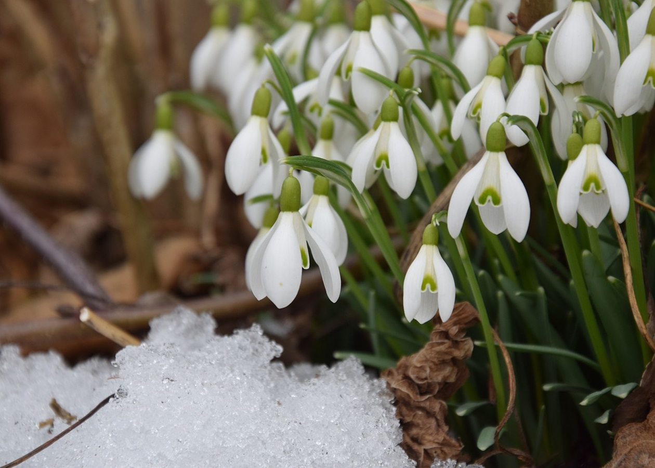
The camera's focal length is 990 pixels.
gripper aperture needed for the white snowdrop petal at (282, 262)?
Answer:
The width of the white snowdrop petal at (282, 262) is 1 centimetre.
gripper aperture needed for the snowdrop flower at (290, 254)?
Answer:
The width of the snowdrop flower at (290, 254) is 2 centimetres.
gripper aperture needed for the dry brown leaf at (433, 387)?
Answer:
The width of the dry brown leaf at (433, 387) is 2 centimetres.
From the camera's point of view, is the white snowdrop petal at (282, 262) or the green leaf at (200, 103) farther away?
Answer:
Between the green leaf at (200, 103) and the white snowdrop petal at (282, 262), the one lying at greater depth is the green leaf.
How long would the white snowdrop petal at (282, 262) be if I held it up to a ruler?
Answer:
In the real world, the longest dimension of the white snowdrop petal at (282, 262) is about 2 centimetres.
